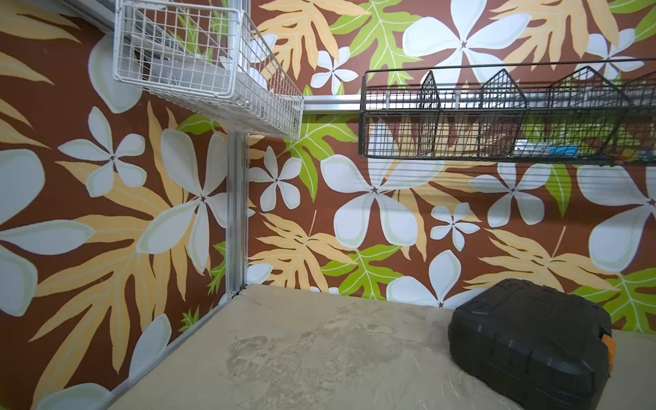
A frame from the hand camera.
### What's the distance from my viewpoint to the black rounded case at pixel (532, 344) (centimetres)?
26.4 centimetres

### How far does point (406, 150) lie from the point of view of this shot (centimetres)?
48.0 centimetres

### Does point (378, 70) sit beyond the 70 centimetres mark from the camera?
Nope

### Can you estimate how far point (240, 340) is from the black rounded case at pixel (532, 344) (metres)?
0.397 metres

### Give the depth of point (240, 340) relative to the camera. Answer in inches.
14.6 inches

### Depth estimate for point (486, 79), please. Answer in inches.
17.4 inches

